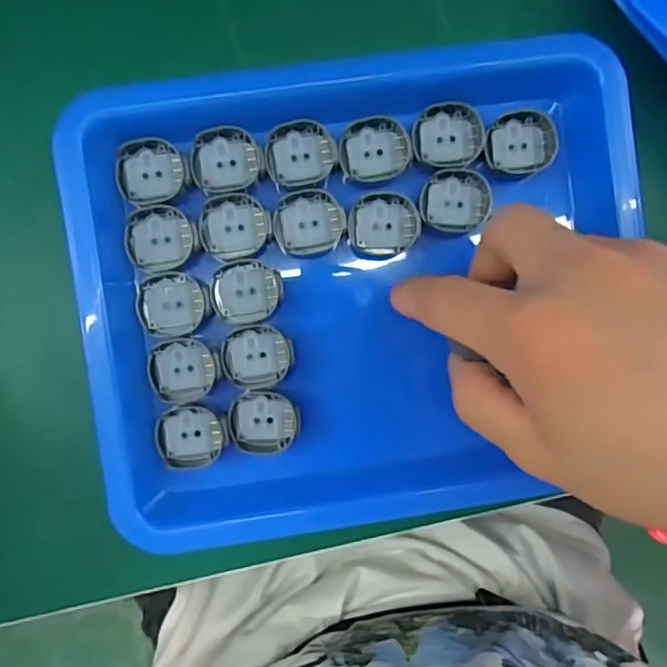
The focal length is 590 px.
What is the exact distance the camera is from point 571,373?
161 mm

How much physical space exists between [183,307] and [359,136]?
0.100m

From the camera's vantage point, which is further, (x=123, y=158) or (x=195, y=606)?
(x=195, y=606)

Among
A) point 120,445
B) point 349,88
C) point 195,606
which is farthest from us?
point 195,606

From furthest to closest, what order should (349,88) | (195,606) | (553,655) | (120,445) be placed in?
(195,606) → (553,655) → (349,88) → (120,445)

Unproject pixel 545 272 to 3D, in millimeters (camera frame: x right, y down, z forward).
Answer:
(64, -18, 178)

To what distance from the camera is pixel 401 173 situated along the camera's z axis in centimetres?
24.1

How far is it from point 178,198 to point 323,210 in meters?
0.058

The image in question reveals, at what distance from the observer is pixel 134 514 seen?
22.1cm

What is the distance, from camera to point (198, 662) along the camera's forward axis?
0.342 metres

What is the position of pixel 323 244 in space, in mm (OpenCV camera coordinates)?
(-4, -36, 240)

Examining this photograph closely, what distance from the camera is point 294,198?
23.8cm

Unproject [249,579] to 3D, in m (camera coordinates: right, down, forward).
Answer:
(-0.051, 0.149, 0.356)

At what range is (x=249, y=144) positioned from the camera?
23.6 cm

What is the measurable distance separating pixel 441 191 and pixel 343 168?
1.63 inches

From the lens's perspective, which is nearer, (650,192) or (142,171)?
(142,171)

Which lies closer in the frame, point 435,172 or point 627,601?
point 435,172

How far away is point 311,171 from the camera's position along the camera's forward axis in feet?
0.783

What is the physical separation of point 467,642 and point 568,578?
103 millimetres

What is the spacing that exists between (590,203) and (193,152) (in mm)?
162

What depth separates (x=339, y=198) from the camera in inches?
9.39

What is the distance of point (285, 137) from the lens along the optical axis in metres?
0.237

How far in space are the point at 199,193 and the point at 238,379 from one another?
3.00 inches
